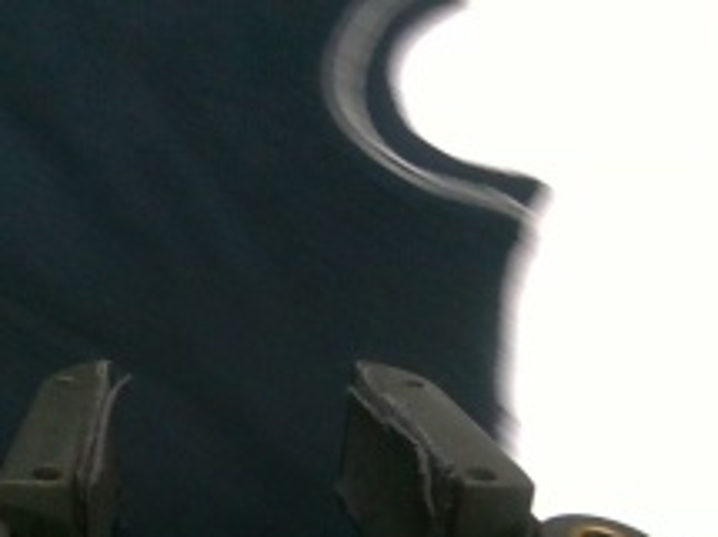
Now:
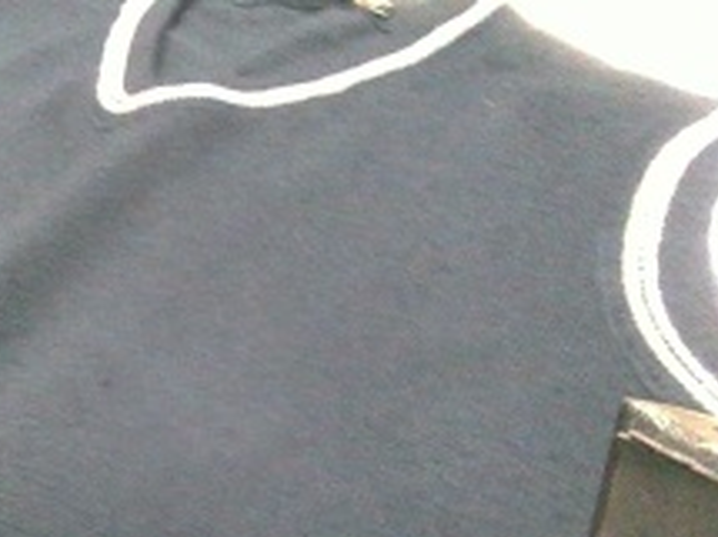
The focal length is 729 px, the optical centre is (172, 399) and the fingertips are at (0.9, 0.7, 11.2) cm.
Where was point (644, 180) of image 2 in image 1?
[349, 27]
